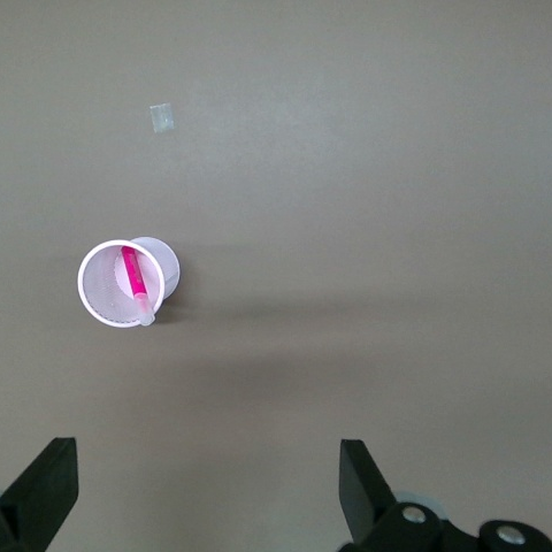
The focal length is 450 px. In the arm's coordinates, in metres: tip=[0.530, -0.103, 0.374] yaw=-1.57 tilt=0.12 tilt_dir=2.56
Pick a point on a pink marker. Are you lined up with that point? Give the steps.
Pink marker: pixel (135, 277)
Where the gripper would land: (251, 272)
Offset right in the image ≈ -0.124 m
Offset up in the image ≈ 0.006 m
Image right, in the arm's axes = (cos(yaw), sin(yaw)) = (cos(-1.57), sin(-1.57)) = (0.001, -1.000)
Image up, in the arm's axes = (-sin(yaw), cos(yaw)) = (1.000, 0.001)
Move = offset right × image right + offset up × image up = -0.124 × (0.001, -1.000) + 0.006 × (1.000, 0.001) = (0.006, 0.124) m
New position = tip + move = (0.530, -0.103) + (0.006, 0.124) = (0.536, 0.021) m
Length of the move = √(0.006² + 0.124²) = 0.124 m
Lined up (within 0.02 m)? 0.124 ≥ 0.02, so no
